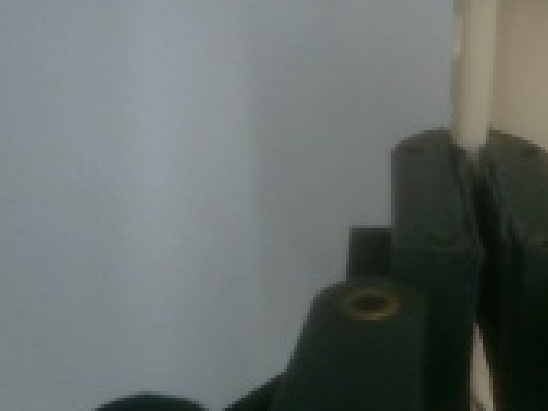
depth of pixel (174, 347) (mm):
171
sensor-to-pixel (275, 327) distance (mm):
171
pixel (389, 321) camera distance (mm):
67
